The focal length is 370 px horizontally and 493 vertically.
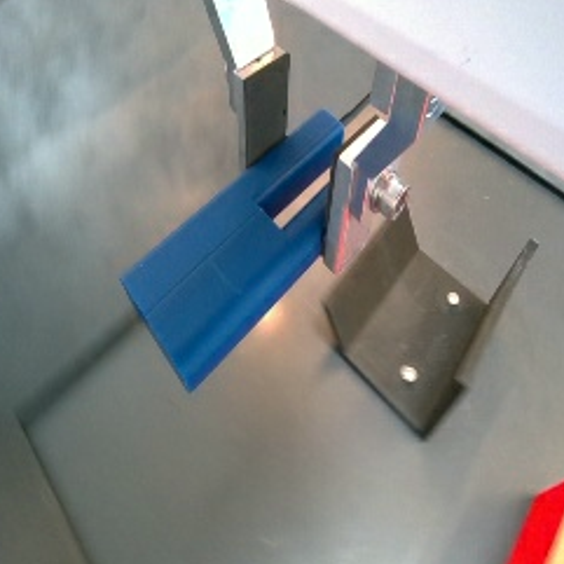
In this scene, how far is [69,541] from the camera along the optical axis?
0.228 metres

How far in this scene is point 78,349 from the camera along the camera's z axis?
28.6 cm

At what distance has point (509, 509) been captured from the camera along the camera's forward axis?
259 mm

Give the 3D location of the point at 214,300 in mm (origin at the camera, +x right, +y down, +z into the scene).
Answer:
(-23, 5, 125)

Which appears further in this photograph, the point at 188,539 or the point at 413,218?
the point at 413,218

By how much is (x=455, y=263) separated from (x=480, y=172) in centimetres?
11.7

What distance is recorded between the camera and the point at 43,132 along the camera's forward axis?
0.895ft

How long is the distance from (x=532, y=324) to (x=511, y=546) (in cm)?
15.1

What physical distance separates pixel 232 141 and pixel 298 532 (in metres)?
0.265

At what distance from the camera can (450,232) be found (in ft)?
1.231

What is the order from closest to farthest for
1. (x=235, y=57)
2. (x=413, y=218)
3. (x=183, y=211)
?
(x=235, y=57), (x=183, y=211), (x=413, y=218)

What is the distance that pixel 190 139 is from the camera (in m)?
0.337

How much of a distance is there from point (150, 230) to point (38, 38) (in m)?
0.134

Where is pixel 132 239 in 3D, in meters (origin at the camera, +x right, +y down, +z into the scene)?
(-0.127, -0.027, 0.308)

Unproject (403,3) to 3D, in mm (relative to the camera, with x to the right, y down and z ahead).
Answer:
(23, -40, 70)

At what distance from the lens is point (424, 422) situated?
0.278 meters

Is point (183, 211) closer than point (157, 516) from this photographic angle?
No

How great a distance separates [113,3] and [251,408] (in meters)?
0.276

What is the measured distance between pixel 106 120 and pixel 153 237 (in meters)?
0.080

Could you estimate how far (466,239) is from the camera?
0.372 metres

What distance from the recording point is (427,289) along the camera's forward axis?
334 millimetres

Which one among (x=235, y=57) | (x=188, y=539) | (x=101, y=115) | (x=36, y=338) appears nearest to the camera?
(x=235, y=57)

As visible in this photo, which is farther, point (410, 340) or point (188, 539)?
point (410, 340)
